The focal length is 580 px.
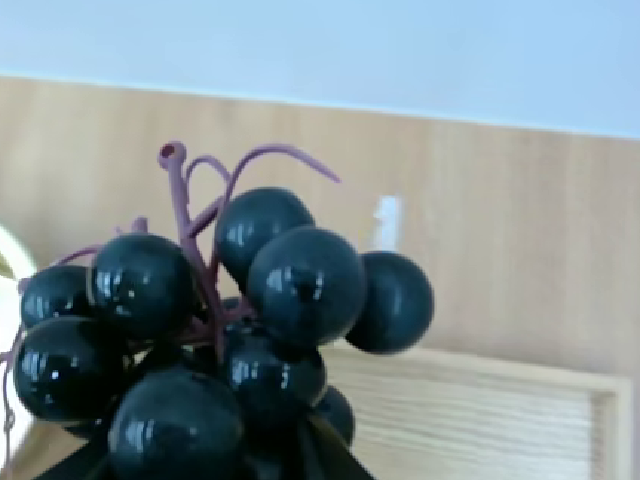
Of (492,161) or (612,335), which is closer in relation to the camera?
(612,335)

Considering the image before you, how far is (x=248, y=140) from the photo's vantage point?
37.2 centimetres

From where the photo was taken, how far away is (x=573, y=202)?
0.351m

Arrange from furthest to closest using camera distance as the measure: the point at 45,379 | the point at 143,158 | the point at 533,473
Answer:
the point at 143,158 > the point at 533,473 > the point at 45,379

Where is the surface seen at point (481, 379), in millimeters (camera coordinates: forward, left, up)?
(308, -86, -75)

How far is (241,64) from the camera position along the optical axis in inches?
13.80

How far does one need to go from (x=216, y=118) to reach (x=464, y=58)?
15.7 cm

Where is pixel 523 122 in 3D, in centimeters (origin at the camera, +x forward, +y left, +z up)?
(36.6, -12.4, 7.1)

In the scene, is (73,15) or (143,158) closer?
(73,15)

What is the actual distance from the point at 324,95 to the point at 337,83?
0.016 m

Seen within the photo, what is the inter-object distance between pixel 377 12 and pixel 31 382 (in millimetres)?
251

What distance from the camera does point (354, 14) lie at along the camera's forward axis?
11.69 inches

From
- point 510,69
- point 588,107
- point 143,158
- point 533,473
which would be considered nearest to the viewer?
point 533,473

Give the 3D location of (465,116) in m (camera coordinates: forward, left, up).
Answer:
(0.369, -0.090, 0.076)

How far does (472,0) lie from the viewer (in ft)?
0.914

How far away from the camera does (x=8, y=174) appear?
368mm

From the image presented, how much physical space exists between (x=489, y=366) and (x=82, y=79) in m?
0.315

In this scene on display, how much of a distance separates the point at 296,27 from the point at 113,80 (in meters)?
0.145

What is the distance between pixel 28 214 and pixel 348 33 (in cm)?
22.4

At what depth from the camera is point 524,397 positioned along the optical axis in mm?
305

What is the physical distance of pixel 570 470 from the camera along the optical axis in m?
0.293

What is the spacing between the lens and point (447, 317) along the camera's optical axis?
329 millimetres

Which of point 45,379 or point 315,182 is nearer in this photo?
point 45,379
